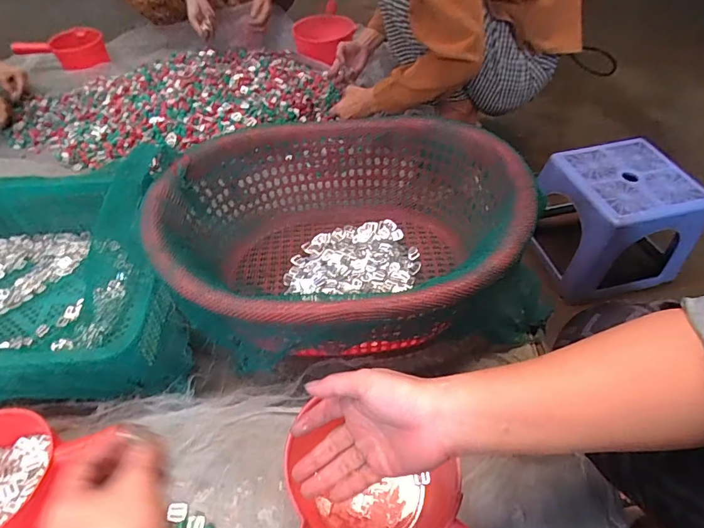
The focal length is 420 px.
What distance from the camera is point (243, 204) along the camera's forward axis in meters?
0.779

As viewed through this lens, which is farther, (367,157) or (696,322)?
(367,157)

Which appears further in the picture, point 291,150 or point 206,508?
point 291,150

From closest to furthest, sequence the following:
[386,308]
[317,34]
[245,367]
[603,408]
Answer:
[603,408] → [386,308] → [245,367] → [317,34]

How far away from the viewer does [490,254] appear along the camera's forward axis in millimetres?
515

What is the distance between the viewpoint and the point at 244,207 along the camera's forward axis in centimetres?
78.2

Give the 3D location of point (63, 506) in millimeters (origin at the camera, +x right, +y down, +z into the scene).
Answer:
(-186, 157, 274)

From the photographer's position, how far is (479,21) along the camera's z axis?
73.3 cm

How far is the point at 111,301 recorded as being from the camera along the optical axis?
28.22 inches

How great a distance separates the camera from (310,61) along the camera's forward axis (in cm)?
122.9

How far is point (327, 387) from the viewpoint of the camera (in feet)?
1.100

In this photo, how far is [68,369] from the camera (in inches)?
20.76

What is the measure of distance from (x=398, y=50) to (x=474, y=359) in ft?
2.070

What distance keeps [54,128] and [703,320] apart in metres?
1.292

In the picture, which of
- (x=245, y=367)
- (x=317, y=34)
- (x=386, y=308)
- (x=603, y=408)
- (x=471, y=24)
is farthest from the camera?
(x=317, y=34)

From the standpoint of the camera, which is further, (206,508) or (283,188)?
(283,188)

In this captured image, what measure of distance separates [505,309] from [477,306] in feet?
0.221

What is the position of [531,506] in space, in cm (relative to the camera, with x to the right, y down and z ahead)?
(21.5, 29.1, 50.9)

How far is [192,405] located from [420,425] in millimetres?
403

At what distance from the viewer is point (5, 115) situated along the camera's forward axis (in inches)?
40.48

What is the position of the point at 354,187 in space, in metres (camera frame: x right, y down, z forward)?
(0.004, -0.147, 0.818)

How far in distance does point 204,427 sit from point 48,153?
2.726 feet

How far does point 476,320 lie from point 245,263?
413mm
